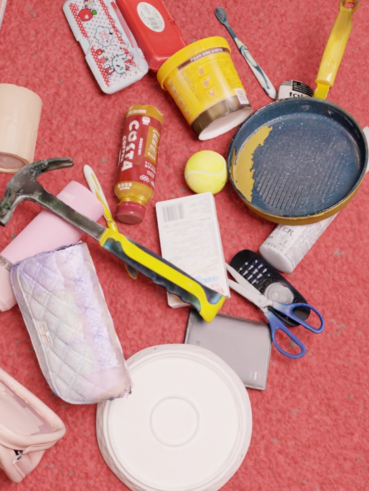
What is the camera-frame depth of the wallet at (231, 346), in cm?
86.9
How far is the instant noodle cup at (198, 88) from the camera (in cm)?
94.1
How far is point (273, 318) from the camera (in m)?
0.865
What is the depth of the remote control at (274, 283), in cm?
89.8
